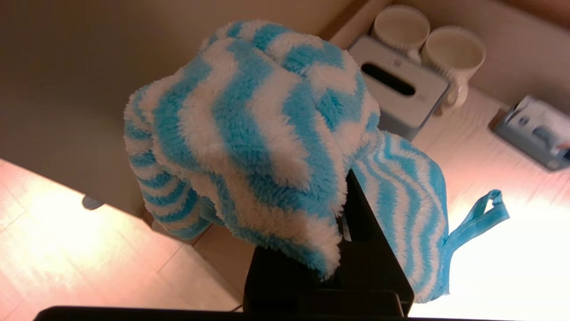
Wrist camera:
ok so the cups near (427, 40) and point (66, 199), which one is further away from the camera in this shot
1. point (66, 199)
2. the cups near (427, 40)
1

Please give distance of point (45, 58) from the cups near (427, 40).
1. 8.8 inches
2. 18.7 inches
2

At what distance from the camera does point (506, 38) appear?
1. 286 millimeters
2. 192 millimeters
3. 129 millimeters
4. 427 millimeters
4

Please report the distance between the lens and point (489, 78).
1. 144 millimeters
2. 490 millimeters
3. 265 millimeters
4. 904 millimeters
2

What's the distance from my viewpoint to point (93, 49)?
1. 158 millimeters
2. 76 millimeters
1

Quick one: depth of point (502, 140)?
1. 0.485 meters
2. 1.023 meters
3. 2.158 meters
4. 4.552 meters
1

